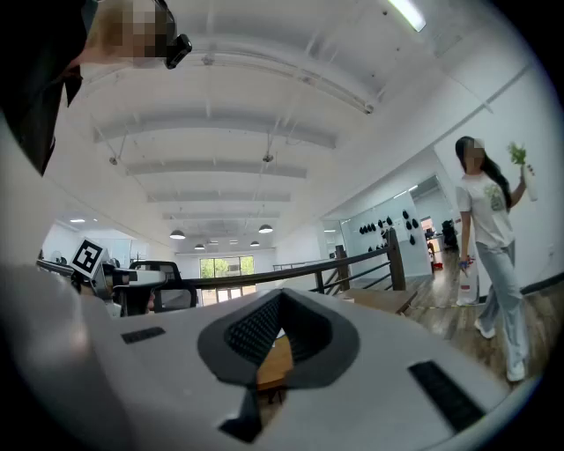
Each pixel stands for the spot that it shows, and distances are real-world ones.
<question>From pixel (184, 181), how far is pixel (364, 249)?</question>
<answer>6.42 metres</answer>
<question>Can you tell if pixel (221, 144) is more than 2 metres away from the camera? Answer yes or no.</question>
<answer>Yes</answer>
<question>What depth does the camera see pixel (192, 221) at?</question>
<answer>5.58 metres</answer>
<question>Guess how far pixel (184, 181) is from the lens.</question>
<answer>3.49 metres</answer>
<question>What is the distance between the camera and pixel (243, 165)?</question>
<answer>3.47 metres</answer>
<question>What depth does the camera see pixel (253, 142) at?</question>
<answer>2.77 metres</answer>
